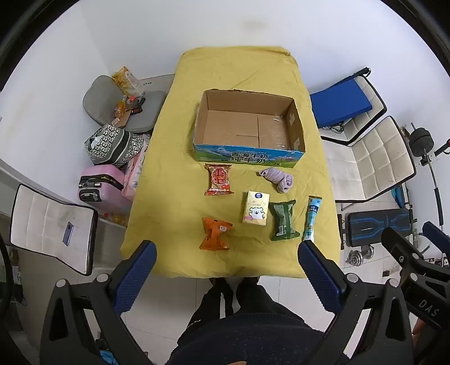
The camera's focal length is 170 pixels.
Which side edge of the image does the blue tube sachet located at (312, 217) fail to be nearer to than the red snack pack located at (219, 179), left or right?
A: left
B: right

A

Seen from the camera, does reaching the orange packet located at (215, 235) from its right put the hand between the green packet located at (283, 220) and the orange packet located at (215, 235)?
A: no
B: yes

B

